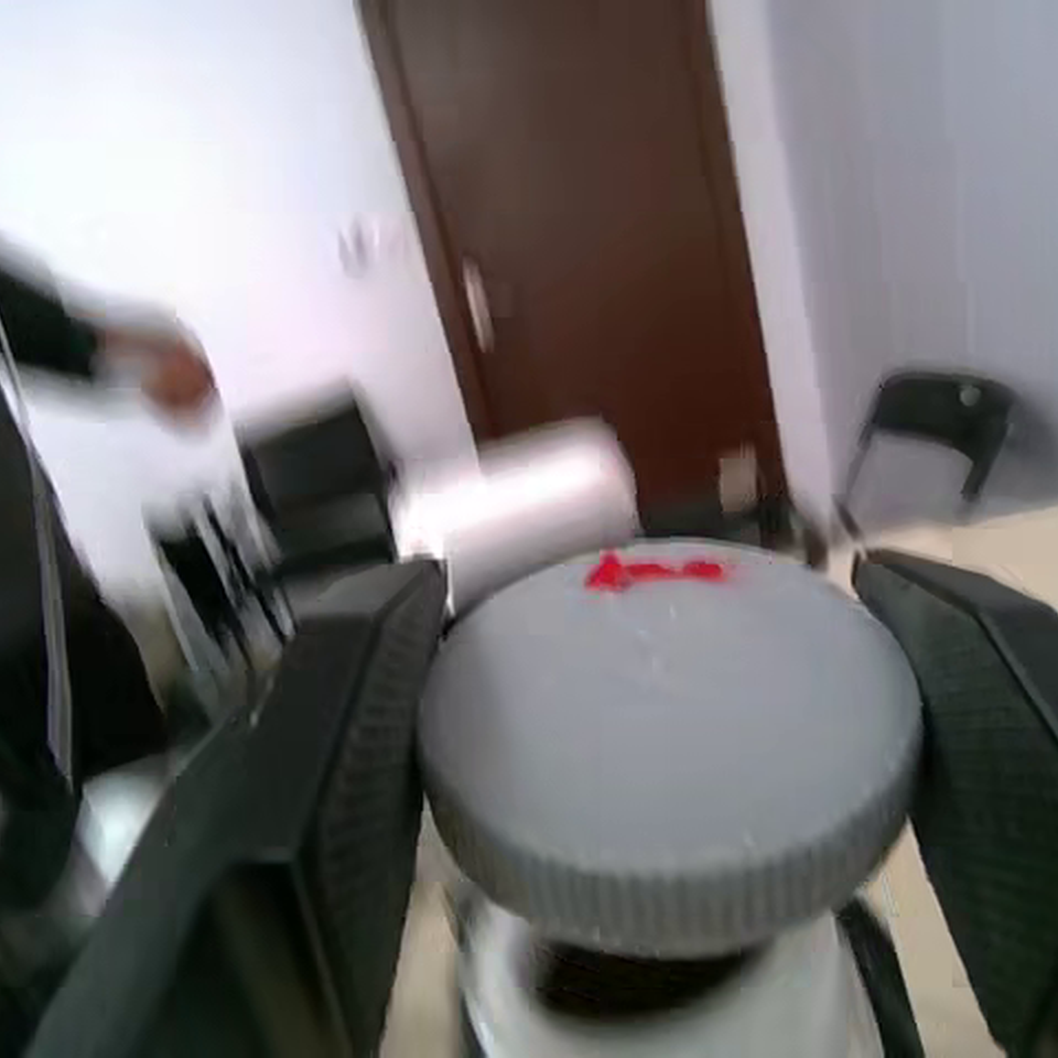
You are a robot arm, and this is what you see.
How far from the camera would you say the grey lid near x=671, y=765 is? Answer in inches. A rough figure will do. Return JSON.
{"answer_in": 3}
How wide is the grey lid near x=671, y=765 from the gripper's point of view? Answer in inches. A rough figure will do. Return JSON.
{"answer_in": 2}
